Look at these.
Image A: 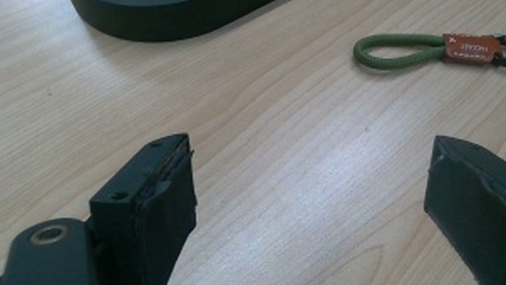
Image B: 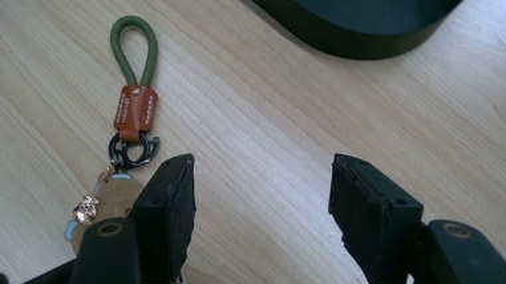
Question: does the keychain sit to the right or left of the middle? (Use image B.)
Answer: left

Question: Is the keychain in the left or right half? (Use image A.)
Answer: right

